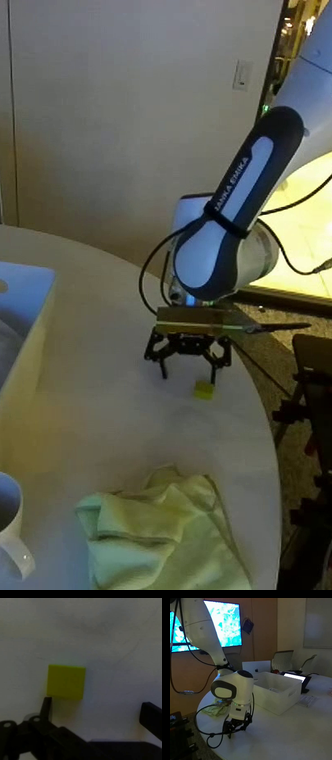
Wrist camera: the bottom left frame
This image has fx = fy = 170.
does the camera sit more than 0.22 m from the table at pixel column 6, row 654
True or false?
false
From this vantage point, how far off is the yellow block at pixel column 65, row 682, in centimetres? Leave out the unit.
14.2
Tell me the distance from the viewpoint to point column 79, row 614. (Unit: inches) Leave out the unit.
5.9
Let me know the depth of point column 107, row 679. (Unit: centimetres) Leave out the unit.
15.6
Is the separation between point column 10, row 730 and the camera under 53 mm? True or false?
false
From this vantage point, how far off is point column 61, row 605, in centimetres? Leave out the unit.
14.8
